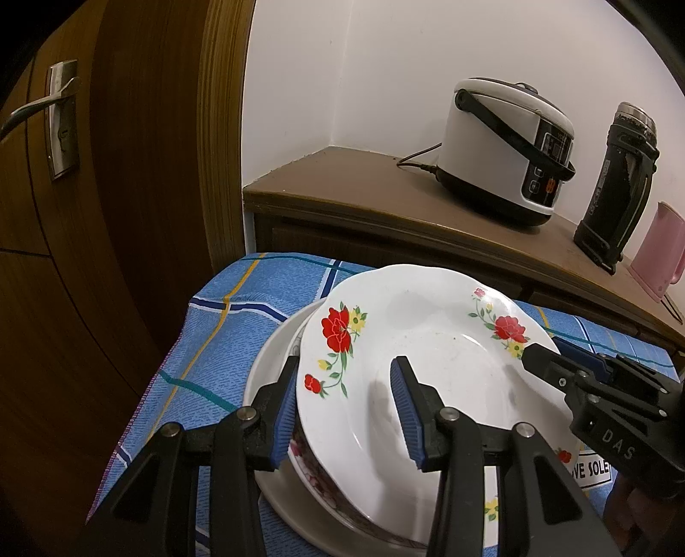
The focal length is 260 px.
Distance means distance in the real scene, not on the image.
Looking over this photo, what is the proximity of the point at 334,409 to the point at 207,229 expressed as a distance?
20.8 cm

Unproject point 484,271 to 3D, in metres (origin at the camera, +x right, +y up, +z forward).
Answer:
(0.163, 0.027, 0.276)

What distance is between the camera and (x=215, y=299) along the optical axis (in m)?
0.21

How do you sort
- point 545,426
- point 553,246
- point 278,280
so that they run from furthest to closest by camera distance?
point 553,246 > point 278,280 > point 545,426

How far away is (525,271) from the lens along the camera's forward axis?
258mm

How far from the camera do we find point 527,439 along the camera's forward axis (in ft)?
0.19

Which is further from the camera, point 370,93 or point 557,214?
point 557,214

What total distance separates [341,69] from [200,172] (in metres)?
0.49

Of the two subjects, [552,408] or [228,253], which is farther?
[228,253]

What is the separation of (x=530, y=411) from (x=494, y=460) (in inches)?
3.68

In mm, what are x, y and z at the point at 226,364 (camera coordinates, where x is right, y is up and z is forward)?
(-75, -45, 151)

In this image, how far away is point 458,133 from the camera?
28.6 cm

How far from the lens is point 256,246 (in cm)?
32.8

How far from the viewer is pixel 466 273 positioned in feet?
0.92

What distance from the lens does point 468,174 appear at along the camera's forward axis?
0.967 feet

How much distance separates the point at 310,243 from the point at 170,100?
22.4 centimetres

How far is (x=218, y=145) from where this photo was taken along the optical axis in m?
0.19

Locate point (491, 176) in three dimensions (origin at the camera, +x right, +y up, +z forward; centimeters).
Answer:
(18.7, 14.9, 27.2)

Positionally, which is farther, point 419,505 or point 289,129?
point 289,129

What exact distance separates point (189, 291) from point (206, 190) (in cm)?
13.5

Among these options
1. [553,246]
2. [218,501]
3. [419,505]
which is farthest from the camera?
[553,246]

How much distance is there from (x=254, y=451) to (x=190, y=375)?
0.11m

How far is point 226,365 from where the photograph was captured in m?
0.15
